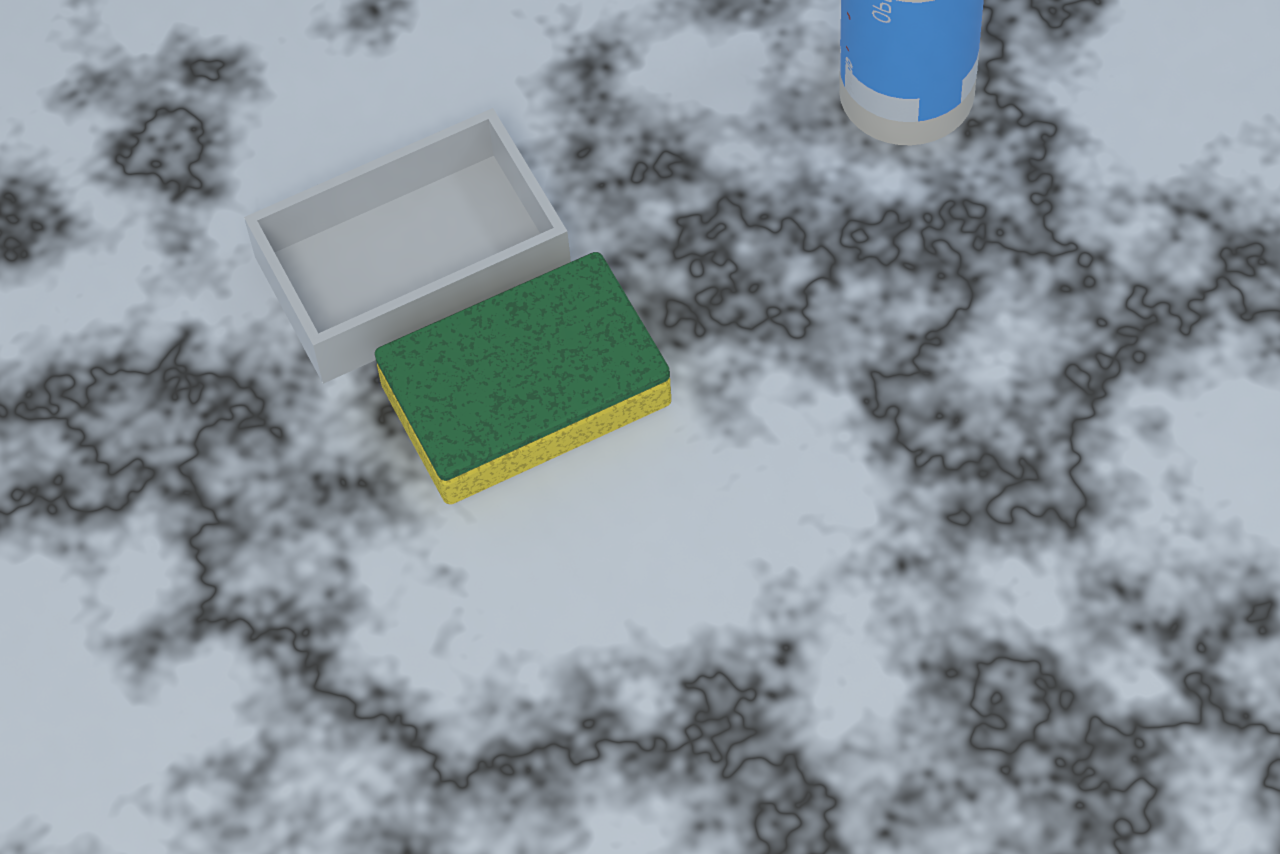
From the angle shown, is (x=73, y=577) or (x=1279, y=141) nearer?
(x=73, y=577)

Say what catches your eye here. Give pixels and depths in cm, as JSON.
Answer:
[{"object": "tray", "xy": [406, 241], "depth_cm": 112.4}]

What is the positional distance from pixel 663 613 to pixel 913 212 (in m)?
0.185

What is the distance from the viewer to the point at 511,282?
1.105m

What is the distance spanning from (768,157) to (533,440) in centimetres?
15.5

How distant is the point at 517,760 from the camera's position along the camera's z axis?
1024 mm

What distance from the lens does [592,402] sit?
1.063m

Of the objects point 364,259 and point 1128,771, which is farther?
point 364,259

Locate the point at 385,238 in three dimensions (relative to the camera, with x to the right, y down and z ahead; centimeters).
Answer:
(-9.3, -6.9, 112.5)

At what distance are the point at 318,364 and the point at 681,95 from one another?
0.584 feet

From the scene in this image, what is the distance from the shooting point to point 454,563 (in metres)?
1.061

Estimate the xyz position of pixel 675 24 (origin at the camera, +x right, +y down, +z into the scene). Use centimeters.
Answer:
(1.4, -15.3, 117.1)

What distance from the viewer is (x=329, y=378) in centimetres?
109.8

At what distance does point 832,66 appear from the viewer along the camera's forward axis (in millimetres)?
1159

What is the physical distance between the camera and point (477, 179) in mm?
1136

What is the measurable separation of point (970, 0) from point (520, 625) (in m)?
0.269

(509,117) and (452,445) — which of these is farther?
(509,117)

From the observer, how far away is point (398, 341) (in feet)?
3.538
